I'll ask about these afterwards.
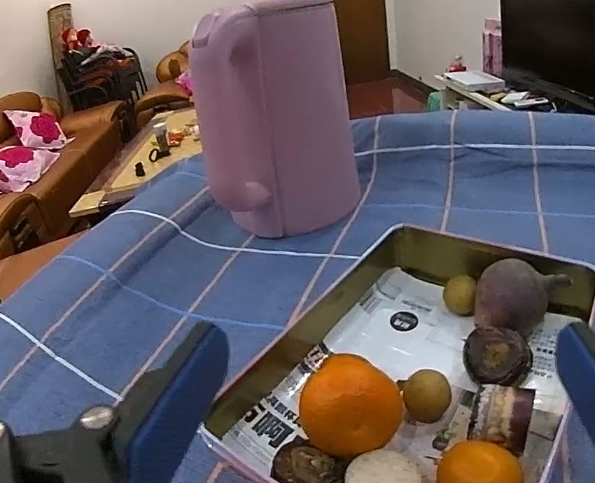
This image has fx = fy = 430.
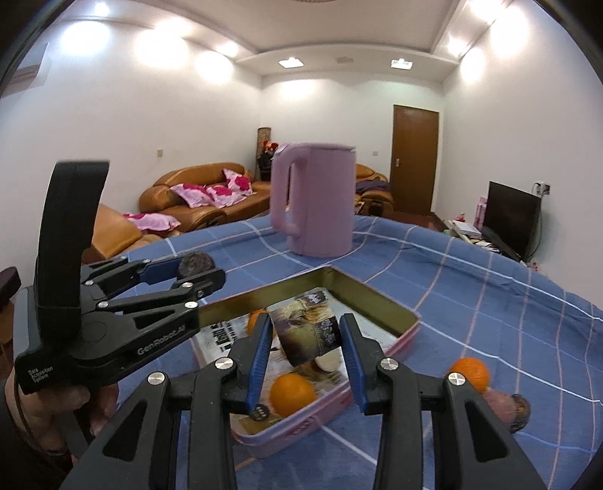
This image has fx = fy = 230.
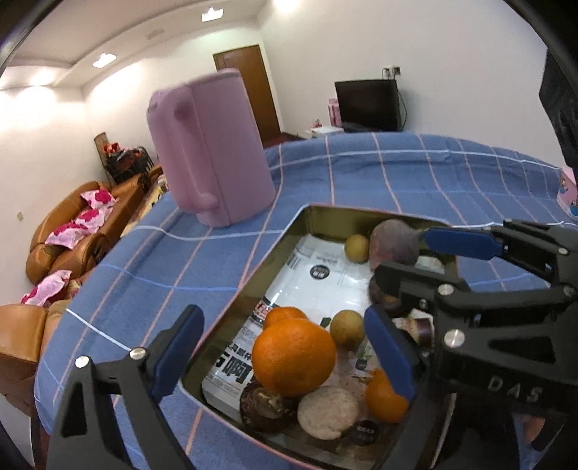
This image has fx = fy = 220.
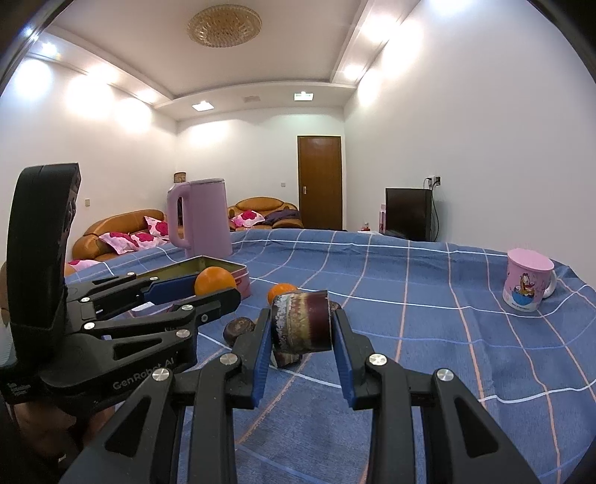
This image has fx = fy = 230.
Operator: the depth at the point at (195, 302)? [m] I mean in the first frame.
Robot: 0.338 metres
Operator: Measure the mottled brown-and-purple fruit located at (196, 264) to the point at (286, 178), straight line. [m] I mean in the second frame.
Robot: 0.231 metres
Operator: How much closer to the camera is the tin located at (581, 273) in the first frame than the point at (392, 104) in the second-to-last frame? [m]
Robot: 0.965 metres
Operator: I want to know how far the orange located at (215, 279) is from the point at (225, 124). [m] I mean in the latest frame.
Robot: 4.937 metres
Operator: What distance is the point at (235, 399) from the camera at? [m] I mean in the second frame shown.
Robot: 0.061 metres
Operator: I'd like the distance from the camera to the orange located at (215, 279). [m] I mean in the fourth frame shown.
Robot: 0.162 metres
